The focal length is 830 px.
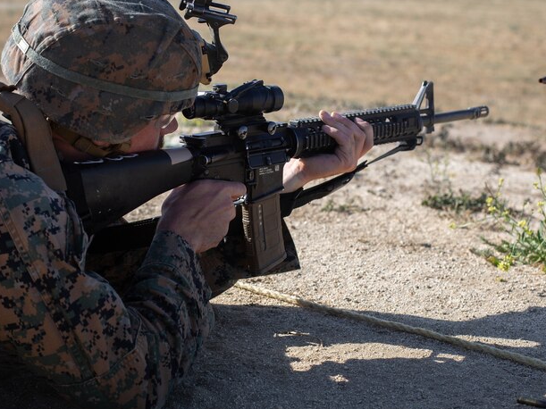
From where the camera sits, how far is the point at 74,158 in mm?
2943

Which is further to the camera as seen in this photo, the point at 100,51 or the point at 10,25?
the point at 10,25

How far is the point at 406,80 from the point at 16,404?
1358cm

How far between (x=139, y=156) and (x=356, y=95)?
11.3 metres

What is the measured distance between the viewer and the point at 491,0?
32.3 metres

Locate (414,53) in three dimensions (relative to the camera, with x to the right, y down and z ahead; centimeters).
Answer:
(329, -353, 1920)

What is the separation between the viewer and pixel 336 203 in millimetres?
6091

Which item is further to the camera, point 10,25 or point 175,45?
point 10,25

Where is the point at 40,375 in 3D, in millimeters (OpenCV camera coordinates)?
(-750, 552, 2673)

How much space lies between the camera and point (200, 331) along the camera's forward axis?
3.05 metres

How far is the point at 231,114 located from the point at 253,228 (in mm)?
548

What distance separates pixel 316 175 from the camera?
4202 millimetres

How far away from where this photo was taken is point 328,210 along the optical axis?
5.95 m

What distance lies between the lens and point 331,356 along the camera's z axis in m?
3.72

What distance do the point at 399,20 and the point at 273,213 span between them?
73.6 ft

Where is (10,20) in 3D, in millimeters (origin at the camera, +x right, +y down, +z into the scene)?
(-6800, -4753, 21329)

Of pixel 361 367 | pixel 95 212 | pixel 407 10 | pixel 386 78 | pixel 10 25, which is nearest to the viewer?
pixel 95 212

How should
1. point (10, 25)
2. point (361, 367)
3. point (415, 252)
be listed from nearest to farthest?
point (361, 367)
point (415, 252)
point (10, 25)

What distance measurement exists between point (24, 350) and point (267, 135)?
163 centimetres

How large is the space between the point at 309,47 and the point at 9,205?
17.6 metres

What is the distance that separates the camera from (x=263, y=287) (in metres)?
4.57

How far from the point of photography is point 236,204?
3818 millimetres

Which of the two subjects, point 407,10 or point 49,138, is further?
point 407,10
